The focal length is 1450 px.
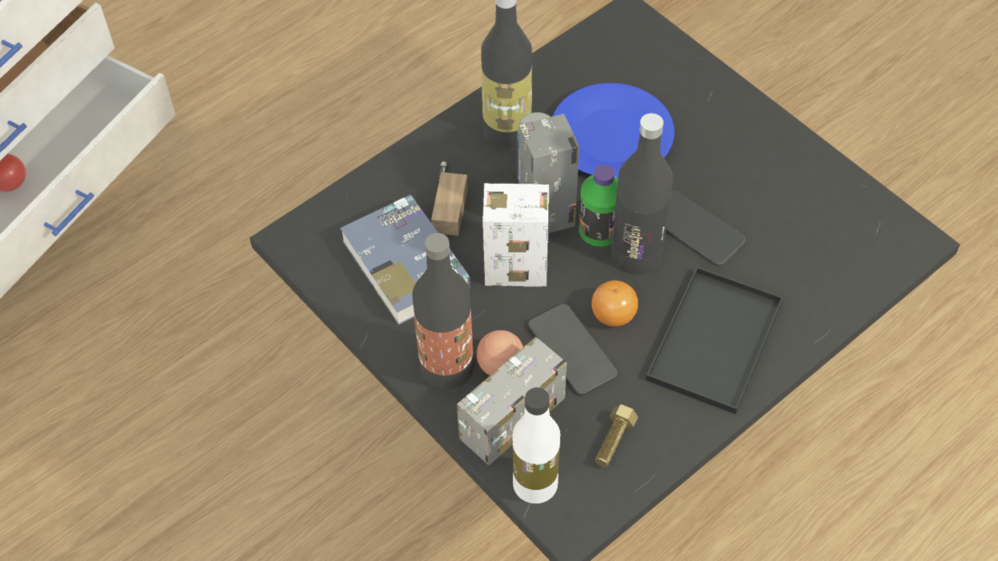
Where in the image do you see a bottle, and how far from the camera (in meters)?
[598, 206], 2.098 meters

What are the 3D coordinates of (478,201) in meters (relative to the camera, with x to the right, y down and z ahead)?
(-0.032, -0.121, 2.227)

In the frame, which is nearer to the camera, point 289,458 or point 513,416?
point 513,416

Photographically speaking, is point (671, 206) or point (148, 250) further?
point (148, 250)

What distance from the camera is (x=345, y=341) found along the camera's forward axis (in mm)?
2101

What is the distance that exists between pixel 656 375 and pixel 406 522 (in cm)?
73.0

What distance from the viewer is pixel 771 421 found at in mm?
2695

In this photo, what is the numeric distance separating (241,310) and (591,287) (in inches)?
37.84

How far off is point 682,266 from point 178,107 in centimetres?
143.3

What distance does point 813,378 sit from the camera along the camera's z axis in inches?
108.15

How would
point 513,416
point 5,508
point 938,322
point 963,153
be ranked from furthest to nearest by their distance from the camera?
point 963,153
point 938,322
point 5,508
point 513,416

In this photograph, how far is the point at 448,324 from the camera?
6.239 feet

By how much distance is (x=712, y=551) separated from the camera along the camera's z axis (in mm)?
2551

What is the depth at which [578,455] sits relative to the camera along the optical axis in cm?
197.9

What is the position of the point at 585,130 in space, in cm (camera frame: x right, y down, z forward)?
(13.8, -23.8, 229.9)

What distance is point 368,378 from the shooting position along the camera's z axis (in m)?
2.76

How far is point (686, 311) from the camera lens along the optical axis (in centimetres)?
210.6

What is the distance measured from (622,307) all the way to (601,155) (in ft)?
1.05
